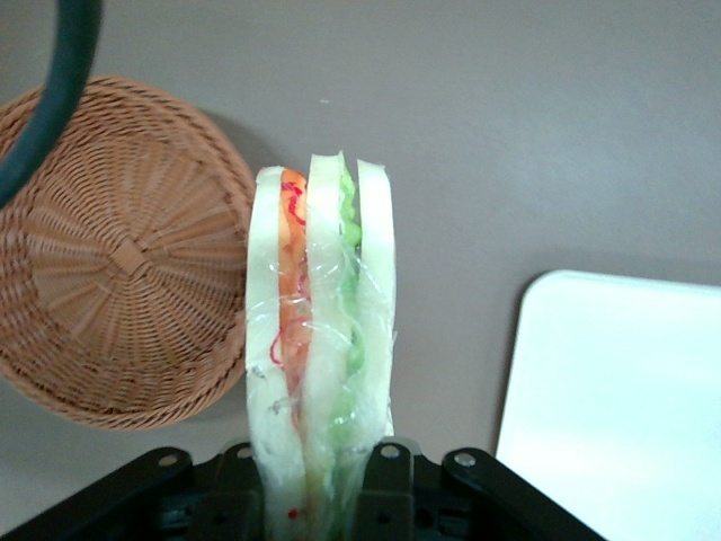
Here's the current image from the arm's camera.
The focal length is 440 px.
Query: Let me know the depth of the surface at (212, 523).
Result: 8.4 cm
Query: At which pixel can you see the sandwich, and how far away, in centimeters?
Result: (321, 338), 12.3 cm
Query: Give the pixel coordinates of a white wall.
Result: There isn't a white wall in this view.
